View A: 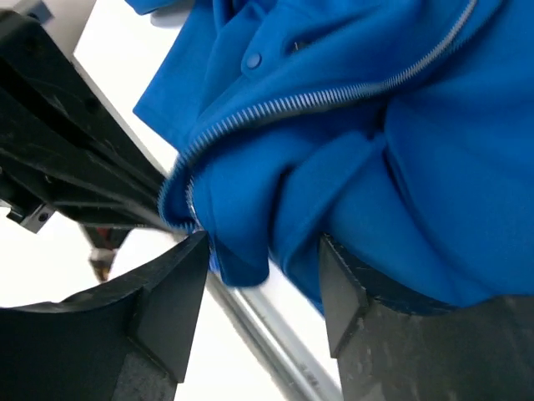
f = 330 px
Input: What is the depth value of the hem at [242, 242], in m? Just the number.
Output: 0.149
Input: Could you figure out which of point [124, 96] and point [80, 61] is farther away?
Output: point [80, 61]
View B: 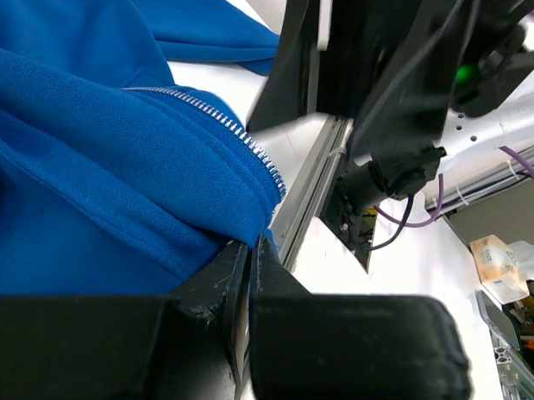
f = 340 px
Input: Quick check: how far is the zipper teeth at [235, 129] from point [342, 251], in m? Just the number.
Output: 0.356
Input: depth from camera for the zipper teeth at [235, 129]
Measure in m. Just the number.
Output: 0.143
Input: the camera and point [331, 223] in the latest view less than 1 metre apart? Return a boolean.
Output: true
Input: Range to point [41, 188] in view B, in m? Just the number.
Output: 0.141
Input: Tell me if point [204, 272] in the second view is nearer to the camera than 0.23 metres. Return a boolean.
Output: true
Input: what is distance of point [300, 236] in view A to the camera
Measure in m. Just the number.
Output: 0.150
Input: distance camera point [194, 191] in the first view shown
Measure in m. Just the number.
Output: 0.154
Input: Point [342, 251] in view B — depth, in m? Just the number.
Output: 0.464
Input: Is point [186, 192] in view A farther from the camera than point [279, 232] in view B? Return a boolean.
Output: false
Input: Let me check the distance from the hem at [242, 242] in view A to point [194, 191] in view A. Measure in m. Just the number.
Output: 0.033
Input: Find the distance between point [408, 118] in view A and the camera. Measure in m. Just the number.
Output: 0.218
